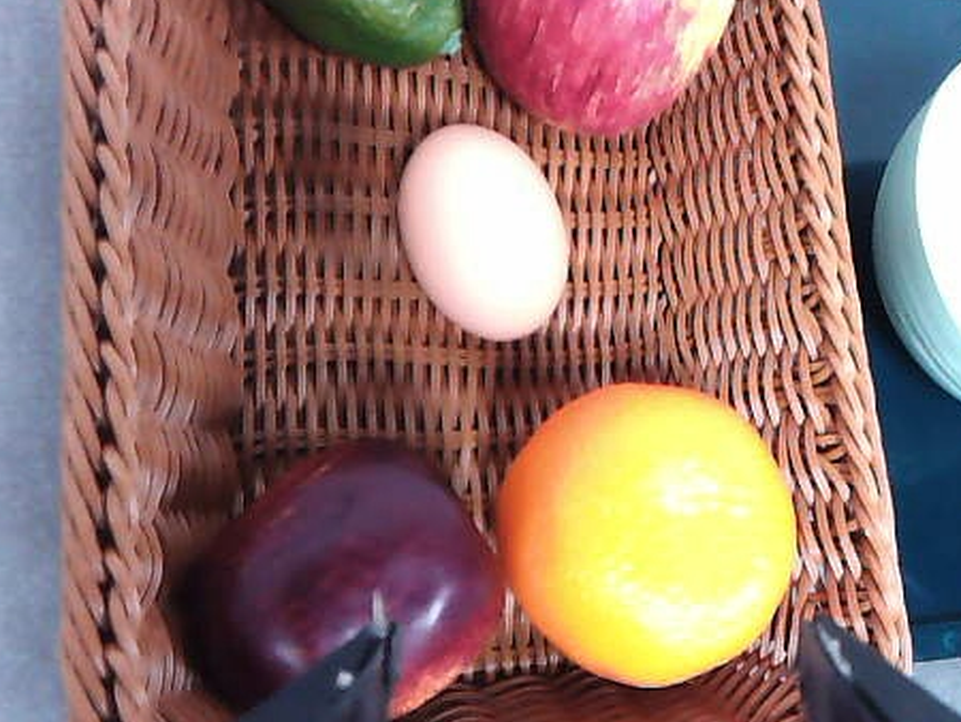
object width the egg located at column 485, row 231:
1.6 in
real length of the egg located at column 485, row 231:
2.3 in
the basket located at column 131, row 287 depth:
8.0 in
